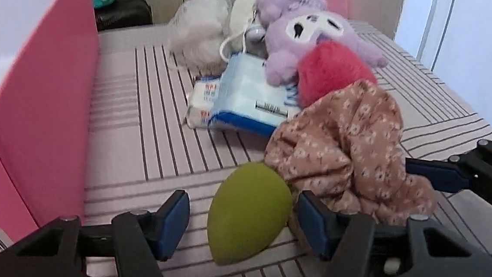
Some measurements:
Would it be wrong to deny that the red fluffy ball at pixel [331, 66] is to the left of the green egg-shaped sponge at pixel [252, 205], from the camera's perspective?
=> no
Turned a quarter turn counterclockwise, would the green egg-shaped sponge at pixel [252, 205] sit above the red fluffy ball at pixel [331, 66] in the picture?
=> no
